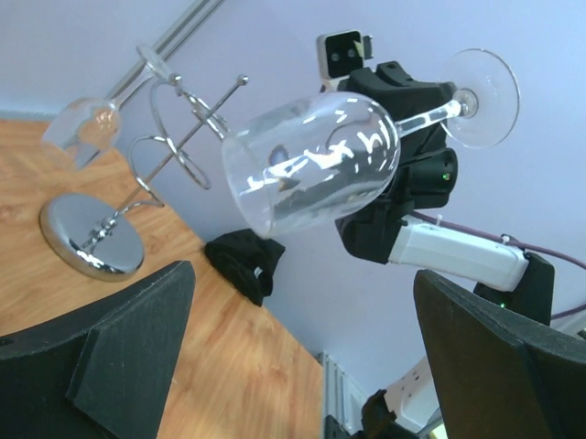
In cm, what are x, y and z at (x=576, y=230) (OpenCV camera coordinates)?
(60.9, 2.5, 82.4)

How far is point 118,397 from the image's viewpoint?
9.2cm

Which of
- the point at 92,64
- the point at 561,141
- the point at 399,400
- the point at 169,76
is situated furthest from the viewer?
the point at 561,141

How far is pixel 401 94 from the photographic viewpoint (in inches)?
12.75

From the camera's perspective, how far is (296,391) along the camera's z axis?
0.705 m

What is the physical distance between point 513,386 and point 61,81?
792mm

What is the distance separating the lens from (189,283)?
147 millimetres

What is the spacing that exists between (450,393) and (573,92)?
2.925 ft

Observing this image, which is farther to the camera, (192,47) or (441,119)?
(192,47)

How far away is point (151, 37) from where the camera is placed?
77.8 centimetres

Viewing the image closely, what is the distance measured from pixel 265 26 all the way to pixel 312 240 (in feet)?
1.503

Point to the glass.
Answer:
[316, 165]

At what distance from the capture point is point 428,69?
788mm

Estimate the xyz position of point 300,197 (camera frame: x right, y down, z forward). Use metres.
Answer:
(0.004, -0.011, 0.196)

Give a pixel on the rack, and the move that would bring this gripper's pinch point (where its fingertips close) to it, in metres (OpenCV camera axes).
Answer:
[86, 240], offset (-0.272, 0.007, 0.369)

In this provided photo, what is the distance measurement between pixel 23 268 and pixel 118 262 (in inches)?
4.72

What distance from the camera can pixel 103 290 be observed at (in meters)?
0.508

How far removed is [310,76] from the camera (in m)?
0.816

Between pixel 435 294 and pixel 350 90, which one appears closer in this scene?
pixel 435 294
